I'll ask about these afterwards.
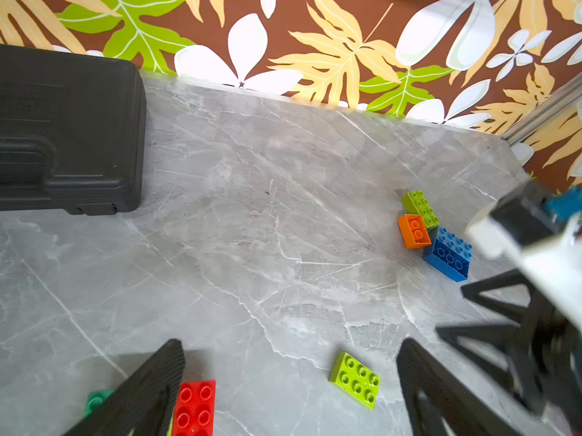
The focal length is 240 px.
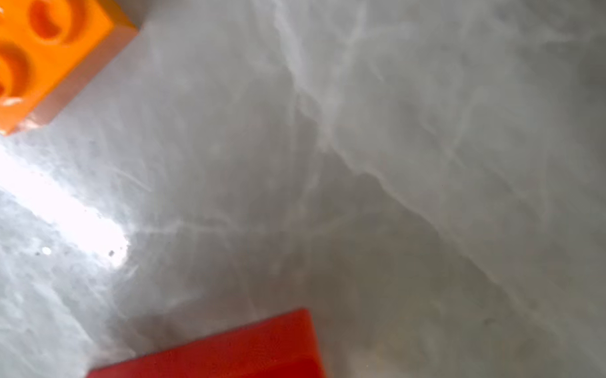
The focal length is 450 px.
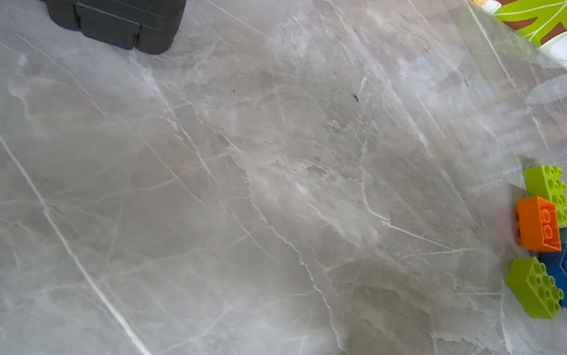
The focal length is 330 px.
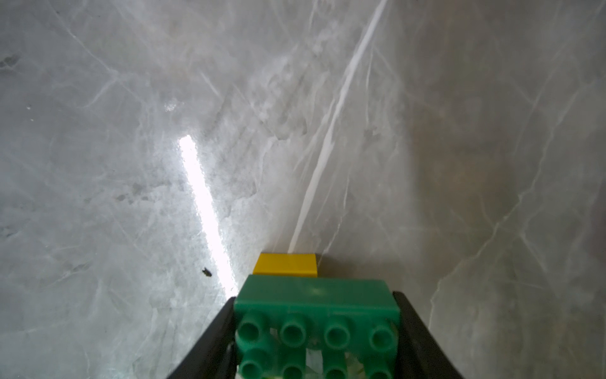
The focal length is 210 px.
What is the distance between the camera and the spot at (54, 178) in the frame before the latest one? Its depth is about 17 centimetres.
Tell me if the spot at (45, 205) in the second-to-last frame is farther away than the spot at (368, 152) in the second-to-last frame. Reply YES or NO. NO
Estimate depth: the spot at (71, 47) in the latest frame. 11 centimetres from the camera.
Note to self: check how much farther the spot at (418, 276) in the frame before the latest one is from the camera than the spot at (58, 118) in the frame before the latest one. About 10 centimetres further away.
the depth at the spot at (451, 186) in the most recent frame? Estimated at 12 centimetres.
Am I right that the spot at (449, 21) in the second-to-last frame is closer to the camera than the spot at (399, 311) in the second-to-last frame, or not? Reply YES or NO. NO
